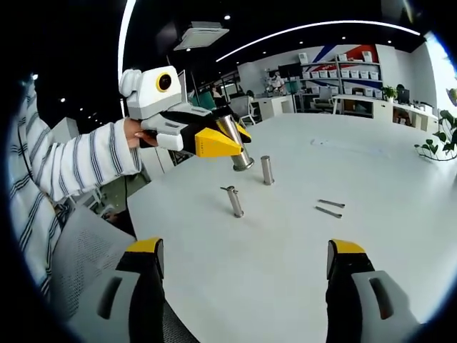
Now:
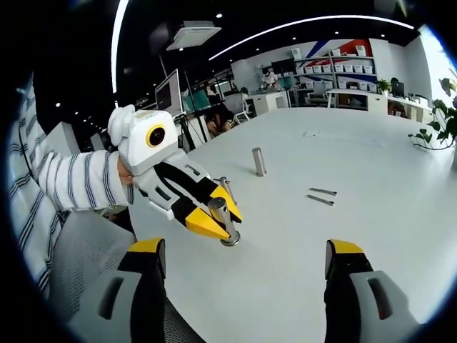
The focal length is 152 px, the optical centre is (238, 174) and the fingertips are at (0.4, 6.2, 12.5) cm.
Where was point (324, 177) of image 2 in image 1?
[330, 187]
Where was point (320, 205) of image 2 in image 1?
[328, 217]
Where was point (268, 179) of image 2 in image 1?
[275, 187]
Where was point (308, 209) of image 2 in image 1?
[315, 220]
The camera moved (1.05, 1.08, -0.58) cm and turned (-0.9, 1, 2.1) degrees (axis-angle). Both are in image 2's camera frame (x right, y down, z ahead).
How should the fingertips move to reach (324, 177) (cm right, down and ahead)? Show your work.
Match in image 1: (330, 187)
Lens distortion: too large to triangulate
Depth ≈ 28.1 cm
Right of the camera ≈ 18.0 cm
Down from the camera ≈ 0.6 cm
From the fingertips = (right, down, depth) - fingertips = (18.0, 0.6, 28.1) - (0.4, 6.2, 12.5) = (17.6, -5.6, 15.6) cm
If I closed now, would that point be between the fingertips? no
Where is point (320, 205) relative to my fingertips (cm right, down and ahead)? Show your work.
Match in image 1: (328, 217)
Lens distortion: too large to triangulate
Depth ≈ 22.5 cm
Right of the camera ≈ 13.9 cm
Down from the camera ≈ 5.1 cm
From the fingertips = (right, down, depth) - fingertips = (13.9, 5.1, 22.5) - (0.4, 6.2, 12.5) = (13.5, -1.1, 10.0) cm
If I closed now, would that point be between the fingertips? no
